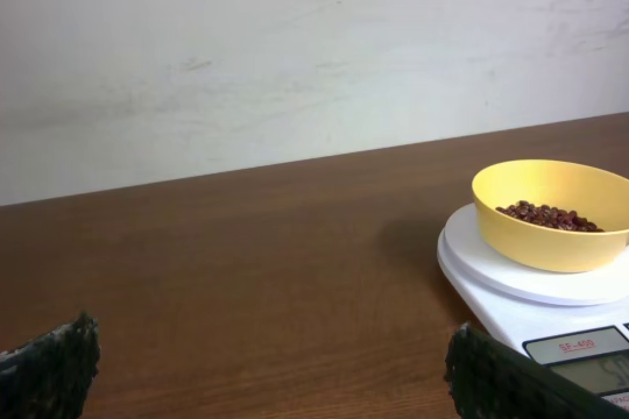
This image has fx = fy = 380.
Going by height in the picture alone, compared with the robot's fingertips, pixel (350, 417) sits lower.
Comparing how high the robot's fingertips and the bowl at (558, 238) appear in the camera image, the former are lower.
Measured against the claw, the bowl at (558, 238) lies right.
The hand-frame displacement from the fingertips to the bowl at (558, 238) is 193 mm right, 58 mm down and 153 mm forward.
